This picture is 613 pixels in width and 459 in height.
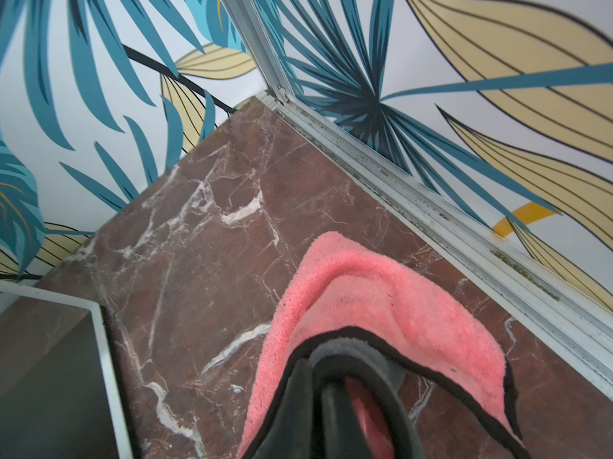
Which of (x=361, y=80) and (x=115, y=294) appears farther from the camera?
(x=115, y=294)

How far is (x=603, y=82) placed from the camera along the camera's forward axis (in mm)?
118

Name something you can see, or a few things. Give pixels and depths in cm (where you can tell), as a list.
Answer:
- cloth (371,286)
- table (192,239): 36.6 cm

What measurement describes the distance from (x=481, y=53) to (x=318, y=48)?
0.709 ft

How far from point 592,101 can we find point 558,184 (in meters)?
0.065

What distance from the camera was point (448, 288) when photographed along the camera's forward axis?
0.731 ft

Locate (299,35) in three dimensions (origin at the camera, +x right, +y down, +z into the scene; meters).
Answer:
(-0.008, -0.235, 0.332)

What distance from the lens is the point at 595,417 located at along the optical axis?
16.2 cm

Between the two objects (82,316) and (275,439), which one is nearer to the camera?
(275,439)

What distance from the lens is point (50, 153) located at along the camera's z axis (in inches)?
15.31

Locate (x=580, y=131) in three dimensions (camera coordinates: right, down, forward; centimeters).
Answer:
(15.6, -5.2, 14.0)

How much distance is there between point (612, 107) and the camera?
12.2 cm

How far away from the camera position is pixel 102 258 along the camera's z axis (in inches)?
16.45

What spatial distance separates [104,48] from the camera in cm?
35.7

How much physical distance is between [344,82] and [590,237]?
0.277 m

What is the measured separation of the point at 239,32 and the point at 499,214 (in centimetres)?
45.0

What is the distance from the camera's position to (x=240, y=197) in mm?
367
